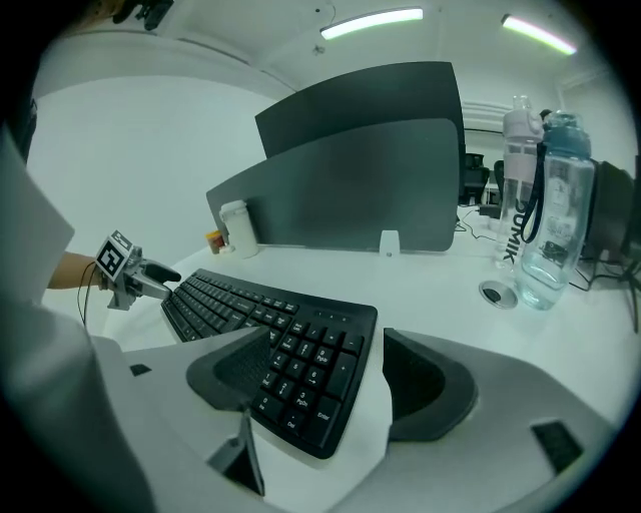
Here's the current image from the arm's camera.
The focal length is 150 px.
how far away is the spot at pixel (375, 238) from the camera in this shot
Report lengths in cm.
That's 31.0 cm.
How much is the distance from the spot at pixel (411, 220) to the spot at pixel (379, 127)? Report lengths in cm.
17.7 cm
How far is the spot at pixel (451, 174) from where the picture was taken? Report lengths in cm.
It's 18.7 cm away.
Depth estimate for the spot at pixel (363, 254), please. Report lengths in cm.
33.5 cm from the camera.
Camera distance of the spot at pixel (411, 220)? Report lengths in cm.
25.6 cm, roughly.
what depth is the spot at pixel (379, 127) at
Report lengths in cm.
Somewhere near 20.5 cm.
